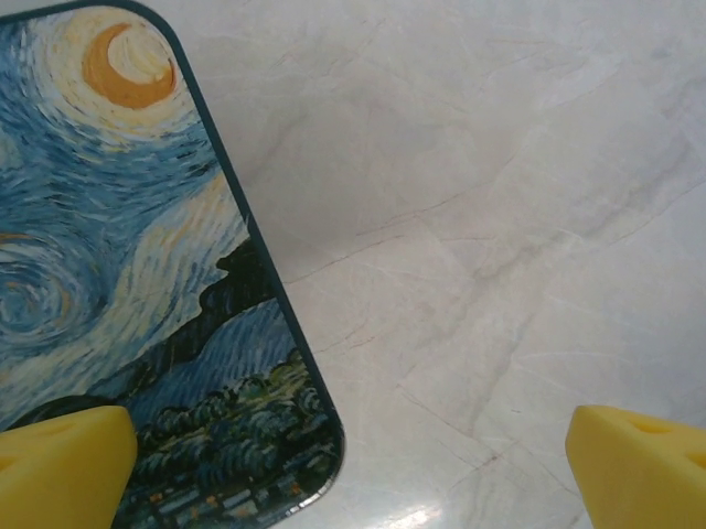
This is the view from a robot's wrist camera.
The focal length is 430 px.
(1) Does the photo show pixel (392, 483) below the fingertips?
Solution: Yes.
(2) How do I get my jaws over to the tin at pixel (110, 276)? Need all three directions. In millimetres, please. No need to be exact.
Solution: 53 mm to the left, 29 mm up and 17 mm forward to reach the tin at pixel (110, 276).
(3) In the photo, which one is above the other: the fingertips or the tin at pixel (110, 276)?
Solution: The tin at pixel (110, 276) appears above the fingertips in the photo.
